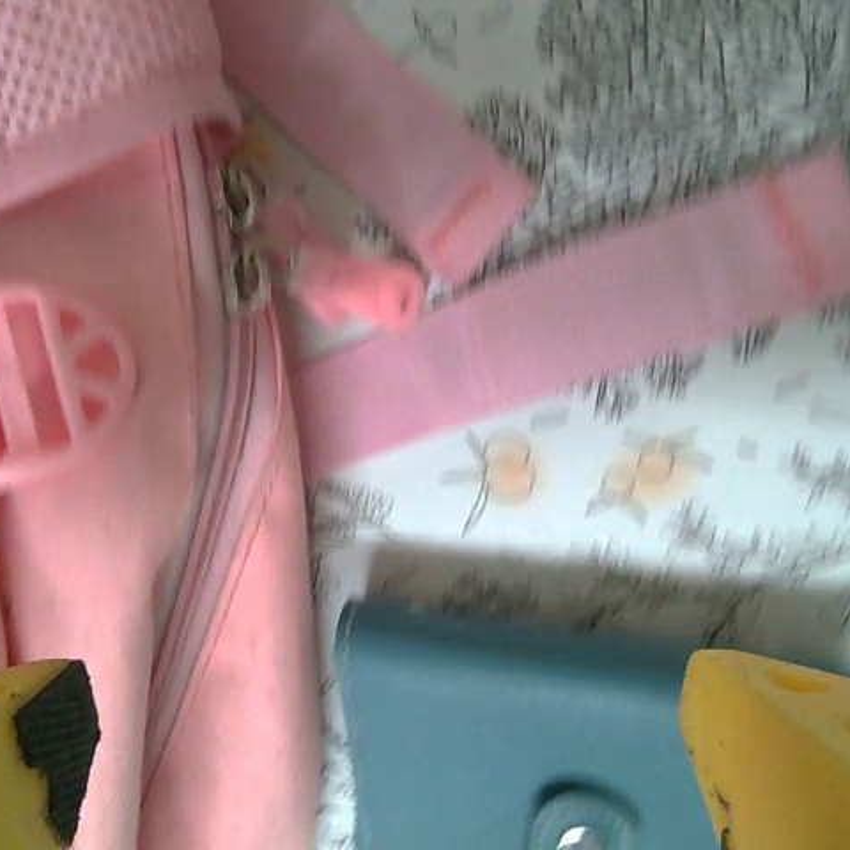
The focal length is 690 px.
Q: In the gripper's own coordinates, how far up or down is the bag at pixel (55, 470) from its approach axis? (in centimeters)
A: up: 1.3
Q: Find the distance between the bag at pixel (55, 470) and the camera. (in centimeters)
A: 12.1
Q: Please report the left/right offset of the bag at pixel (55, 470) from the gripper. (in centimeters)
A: left: 5.7
